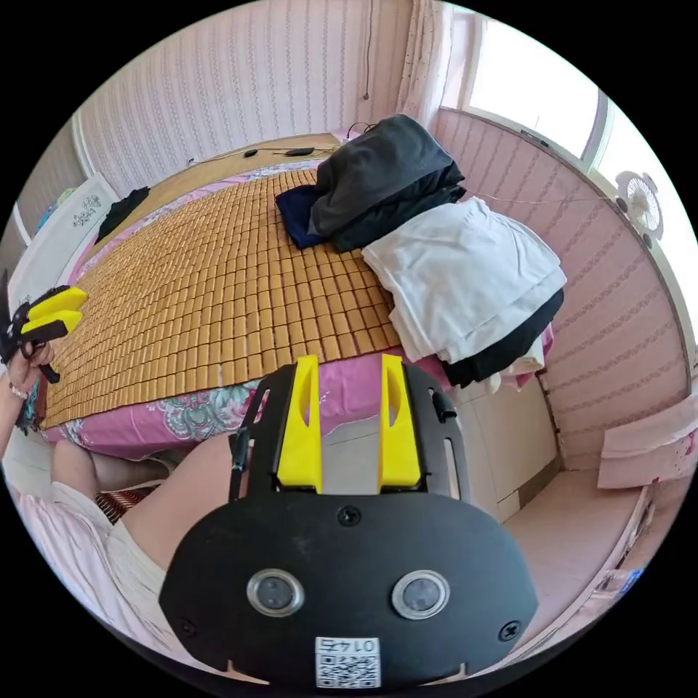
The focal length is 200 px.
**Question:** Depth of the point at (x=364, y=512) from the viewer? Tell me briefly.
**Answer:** Close to 44 mm.

